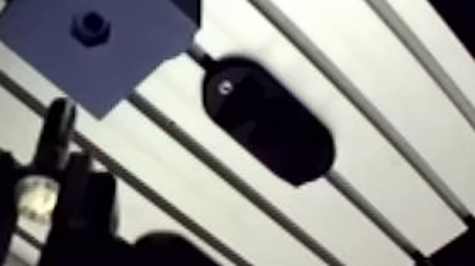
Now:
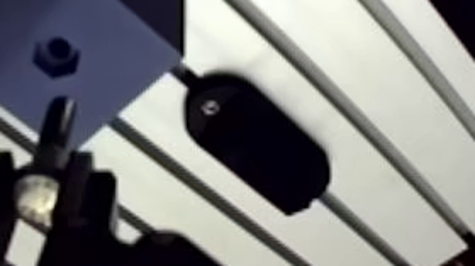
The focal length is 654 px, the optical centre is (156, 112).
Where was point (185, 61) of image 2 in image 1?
[202, 44]
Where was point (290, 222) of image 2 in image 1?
[300, 202]
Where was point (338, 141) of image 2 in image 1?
[341, 121]
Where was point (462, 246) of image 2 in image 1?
[462, 227]
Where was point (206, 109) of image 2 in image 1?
[221, 88]
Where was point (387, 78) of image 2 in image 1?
[385, 63]
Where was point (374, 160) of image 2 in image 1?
[375, 141]
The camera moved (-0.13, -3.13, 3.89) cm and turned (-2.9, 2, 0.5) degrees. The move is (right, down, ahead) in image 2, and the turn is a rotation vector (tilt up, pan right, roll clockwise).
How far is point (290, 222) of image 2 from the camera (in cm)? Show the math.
Same point in image 1: (300, 202)
Lens distortion: small
Corrected for the turn = (300, 202) rotated by (2.9, -2, -0.5) degrees = (276, 167)
Shift in y = 167 - 222 = -55 px
Pixels from centre = 167 - 112 = 55 px
Depth = (focal length * move down - pixels from centre * move ahead) / shift = (654 * (-3.13) - 55 * 3.89) / (-55) = (-2047.02 - 213.95) / (-55) = -2260.97 / (-55) = 41.1 cm
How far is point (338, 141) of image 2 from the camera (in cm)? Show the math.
Same point in image 1: (341, 121)
Lens distortion: too large to triangulate
Depth by eye ≈ 36.8 cm
